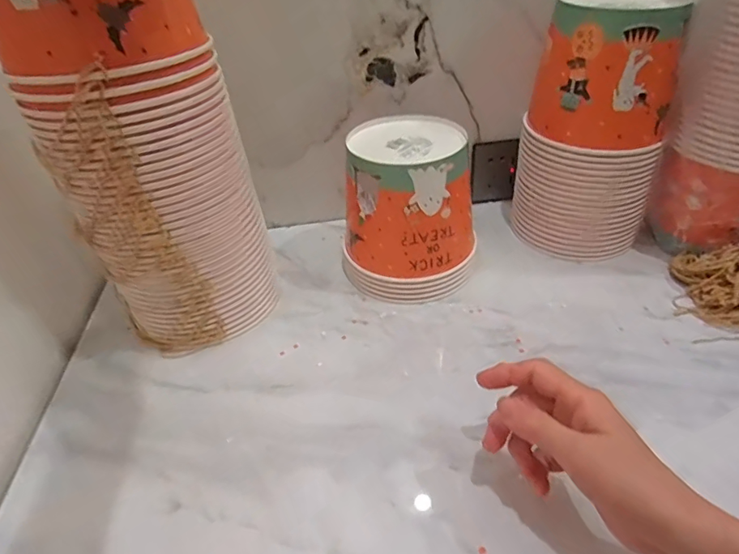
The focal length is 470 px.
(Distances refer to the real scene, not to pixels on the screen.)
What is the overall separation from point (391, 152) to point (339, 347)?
21.4 cm

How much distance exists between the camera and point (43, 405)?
473mm

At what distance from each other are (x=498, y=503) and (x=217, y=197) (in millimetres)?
364

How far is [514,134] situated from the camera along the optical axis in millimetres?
639

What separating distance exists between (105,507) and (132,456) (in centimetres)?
4.4

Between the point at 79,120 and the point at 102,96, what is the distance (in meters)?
0.026

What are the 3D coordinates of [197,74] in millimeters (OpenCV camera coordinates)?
(-142, -169, 401)

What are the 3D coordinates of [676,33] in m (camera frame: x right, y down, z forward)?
(0.292, -0.232, 0.435)

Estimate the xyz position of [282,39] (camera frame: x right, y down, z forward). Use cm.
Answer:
(-10.1, -27.8, 55.8)

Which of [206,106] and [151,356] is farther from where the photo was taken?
[151,356]

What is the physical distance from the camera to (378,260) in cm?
52.1

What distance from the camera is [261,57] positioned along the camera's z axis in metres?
0.569

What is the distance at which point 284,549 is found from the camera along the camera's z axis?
1.159ft

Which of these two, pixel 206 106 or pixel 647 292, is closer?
pixel 206 106

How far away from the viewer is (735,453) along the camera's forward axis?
37.7cm

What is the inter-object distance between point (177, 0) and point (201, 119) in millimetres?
89

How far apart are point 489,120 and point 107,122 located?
0.458 metres

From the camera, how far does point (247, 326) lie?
52.3cm

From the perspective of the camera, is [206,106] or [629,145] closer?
[206,106]

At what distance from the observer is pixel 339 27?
0.548m

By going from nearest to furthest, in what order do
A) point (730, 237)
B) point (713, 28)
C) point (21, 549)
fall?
point (21, 549) < point (713, 28) < point (730, 237)

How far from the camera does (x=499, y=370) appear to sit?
0.348 m

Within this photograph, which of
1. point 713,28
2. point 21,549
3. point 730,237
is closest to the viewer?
point 21,549
